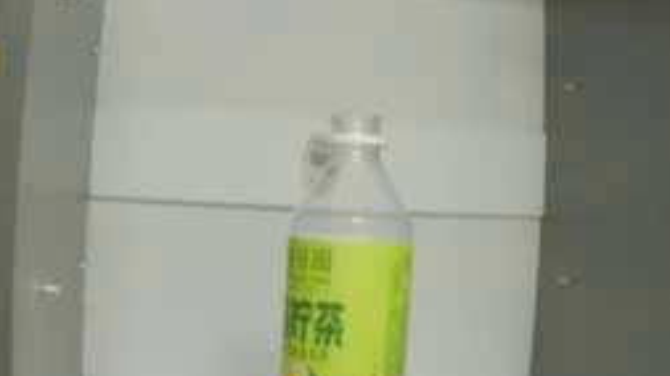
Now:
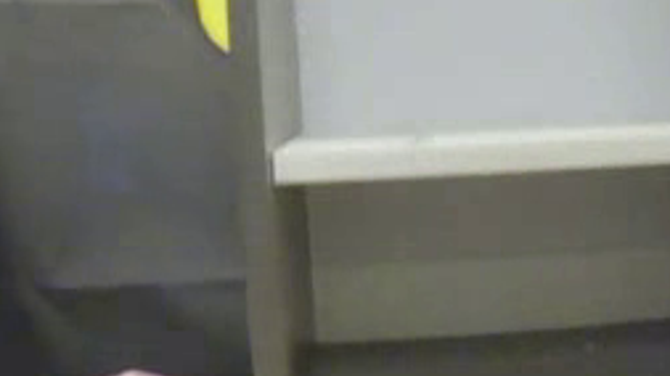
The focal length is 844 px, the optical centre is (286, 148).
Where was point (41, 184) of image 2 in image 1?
out of view
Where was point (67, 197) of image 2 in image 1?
out of view
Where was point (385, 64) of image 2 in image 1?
[175, 338]
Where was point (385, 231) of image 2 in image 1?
out of view
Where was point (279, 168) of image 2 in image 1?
out of view
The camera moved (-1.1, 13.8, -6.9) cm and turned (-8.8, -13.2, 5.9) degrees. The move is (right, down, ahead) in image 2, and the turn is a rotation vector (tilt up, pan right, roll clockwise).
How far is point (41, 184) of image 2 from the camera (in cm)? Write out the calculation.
In image 1: out of view, so can't triangulate
Depth by eye ≈ 109.7 cm
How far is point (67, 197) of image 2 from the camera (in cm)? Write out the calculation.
In image 1: out of view, so can't triangulate
Depth by eye ≈ 109.3 cm
